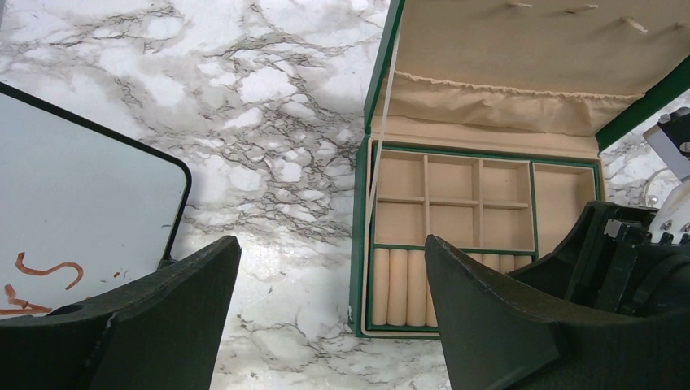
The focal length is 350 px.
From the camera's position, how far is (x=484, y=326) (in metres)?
0.09

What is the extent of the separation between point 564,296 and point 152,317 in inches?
8.89

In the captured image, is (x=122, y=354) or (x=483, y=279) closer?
(x=122, y=354)

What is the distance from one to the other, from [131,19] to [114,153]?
0.20 m

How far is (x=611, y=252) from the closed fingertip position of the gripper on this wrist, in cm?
16.4

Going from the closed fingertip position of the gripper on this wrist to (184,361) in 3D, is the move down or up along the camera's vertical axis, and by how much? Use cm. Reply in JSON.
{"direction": "down", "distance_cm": 2.7}

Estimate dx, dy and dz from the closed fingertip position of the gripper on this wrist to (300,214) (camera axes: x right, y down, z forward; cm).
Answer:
(-4.0, -0.4, 20.0)

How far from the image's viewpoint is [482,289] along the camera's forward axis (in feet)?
0.29

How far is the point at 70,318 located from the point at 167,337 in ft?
0.09

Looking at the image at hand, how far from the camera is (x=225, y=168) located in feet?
1.15

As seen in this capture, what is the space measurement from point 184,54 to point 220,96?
0.202 ft

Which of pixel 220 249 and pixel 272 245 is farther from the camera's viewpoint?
pixel 272 245

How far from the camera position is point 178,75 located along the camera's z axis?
1.191 feet

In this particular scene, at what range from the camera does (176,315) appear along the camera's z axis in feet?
0.30

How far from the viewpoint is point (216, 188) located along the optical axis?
345 millimetres

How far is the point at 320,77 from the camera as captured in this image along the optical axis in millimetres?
380

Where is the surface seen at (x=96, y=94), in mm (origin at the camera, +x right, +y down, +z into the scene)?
(-254, -105, 350)

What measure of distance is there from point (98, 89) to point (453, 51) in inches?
13.50

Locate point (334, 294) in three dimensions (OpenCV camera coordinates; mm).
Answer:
(-14, 92, 338)

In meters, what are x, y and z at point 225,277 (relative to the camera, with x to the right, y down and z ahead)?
(-0.046, 0.029, 0.132)

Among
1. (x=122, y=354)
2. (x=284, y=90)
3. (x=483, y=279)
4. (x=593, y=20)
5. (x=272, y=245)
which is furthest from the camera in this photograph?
(x=284, y=90)

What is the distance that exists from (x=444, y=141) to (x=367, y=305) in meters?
0.16

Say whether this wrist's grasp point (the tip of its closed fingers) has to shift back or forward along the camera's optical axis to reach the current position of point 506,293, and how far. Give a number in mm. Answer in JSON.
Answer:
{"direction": "back", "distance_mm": 65}

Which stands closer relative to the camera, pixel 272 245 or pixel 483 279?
pixel 483 279

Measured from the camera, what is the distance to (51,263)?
9.25 inches

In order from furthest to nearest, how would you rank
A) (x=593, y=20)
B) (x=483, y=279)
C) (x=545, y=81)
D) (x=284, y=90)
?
1. (x=284, y=90)
2. (x=545, y=81)
3. (x=593, y=20)
4. (x=483, y=279)

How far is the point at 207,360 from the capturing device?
11.4cm
